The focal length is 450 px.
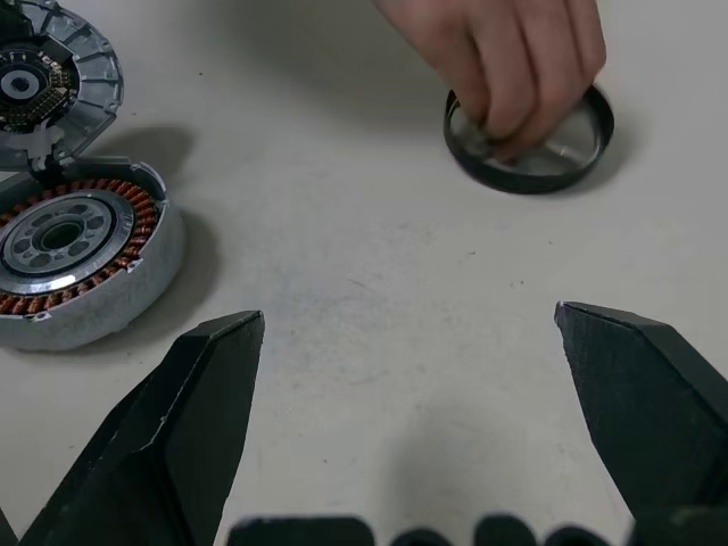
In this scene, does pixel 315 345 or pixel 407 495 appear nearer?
pixel 407 495

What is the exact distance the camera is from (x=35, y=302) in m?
0.17

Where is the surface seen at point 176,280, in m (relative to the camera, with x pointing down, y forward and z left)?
(0.002, 0.199, 0.080)

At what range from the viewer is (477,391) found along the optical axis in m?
0.16

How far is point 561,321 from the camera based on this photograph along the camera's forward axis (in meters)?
0.10

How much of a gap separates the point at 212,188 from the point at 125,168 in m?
0.04

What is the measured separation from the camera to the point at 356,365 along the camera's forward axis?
0.565ft

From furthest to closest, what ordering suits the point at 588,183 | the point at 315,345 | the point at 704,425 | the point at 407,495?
the point at 588,183, the point at 315,345, the point at 407,495, the point at 704,425

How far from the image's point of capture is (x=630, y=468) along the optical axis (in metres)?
0.07

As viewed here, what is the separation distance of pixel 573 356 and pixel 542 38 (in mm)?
154

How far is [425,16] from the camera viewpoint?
0.603 ft

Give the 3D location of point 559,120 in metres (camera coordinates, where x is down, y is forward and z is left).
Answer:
(-0.073, 0.208, -0.094)

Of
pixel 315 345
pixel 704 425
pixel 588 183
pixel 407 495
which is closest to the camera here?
pixel 704 425

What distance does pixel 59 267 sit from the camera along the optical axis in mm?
175

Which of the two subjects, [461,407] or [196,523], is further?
[461,407]

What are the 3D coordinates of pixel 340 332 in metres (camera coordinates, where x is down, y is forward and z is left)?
(0.023, 0.181, 0.007)

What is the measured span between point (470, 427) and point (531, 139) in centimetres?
14.1

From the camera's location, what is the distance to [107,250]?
0.594ft

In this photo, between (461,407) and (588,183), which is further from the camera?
(588,183)

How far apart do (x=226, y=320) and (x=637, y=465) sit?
0.08 m

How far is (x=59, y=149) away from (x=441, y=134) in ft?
0.63

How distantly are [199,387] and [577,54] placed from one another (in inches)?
8.25

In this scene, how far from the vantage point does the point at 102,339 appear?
0.19 meters
